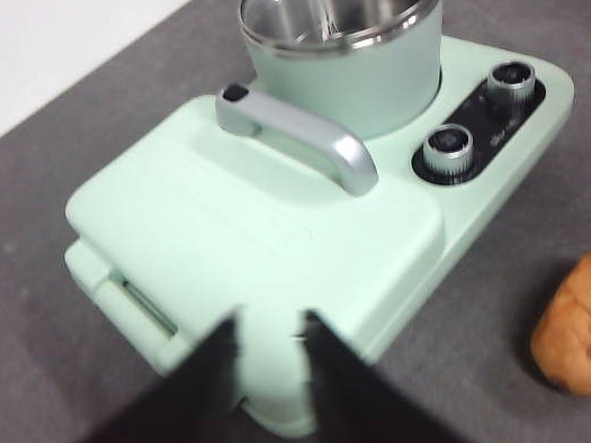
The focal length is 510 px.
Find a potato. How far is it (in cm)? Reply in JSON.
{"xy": [581, 322], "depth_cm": 28.3}
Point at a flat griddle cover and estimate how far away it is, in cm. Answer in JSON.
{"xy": [242, 238], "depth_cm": 33.3}
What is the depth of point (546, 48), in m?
0.511
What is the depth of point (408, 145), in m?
0.388
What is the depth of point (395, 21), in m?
0.343
